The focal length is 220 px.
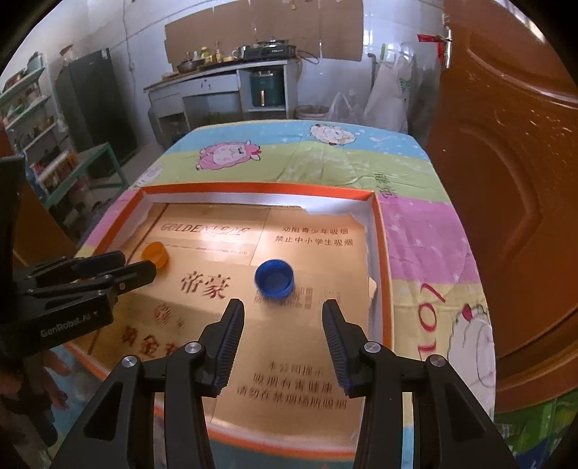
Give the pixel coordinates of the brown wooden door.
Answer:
(513,162)

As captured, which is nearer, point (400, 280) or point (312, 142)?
point (400, 280)

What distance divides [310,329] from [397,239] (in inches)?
5.26

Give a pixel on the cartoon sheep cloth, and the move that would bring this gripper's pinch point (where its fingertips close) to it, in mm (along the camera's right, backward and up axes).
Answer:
(325,158), offset (61, -192, 172)

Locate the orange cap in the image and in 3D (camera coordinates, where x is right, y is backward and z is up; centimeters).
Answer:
[156, 254], at (-13.0, -19.8, -0.8)

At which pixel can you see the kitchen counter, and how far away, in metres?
(216,77), 1.147 metres

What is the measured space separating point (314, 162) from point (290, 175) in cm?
4.9

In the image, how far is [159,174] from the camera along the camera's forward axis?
34.0 centimetres

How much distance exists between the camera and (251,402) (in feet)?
0.42

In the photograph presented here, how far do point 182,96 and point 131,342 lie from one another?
5.908 ft

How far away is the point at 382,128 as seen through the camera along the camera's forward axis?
1063 mm

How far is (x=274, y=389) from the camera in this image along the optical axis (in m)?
0.13

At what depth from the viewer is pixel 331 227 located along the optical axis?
0.22 meters

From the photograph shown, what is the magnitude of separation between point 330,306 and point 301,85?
1.91 meters

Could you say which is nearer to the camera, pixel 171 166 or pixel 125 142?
pixel 171 166

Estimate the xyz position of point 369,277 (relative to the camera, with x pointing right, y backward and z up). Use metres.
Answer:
(0.071, -0.176, -0.026)

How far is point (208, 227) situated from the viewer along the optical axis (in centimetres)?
23.5

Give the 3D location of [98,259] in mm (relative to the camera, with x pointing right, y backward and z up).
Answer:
(-172, -152, -11)

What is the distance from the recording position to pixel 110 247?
8.30 inches

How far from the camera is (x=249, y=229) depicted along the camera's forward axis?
22.7 cm

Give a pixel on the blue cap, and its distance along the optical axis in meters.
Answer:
(274, 279), 0.176 meters

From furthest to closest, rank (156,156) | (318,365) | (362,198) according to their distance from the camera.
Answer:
(156,156) → (362,198) → (318,365)
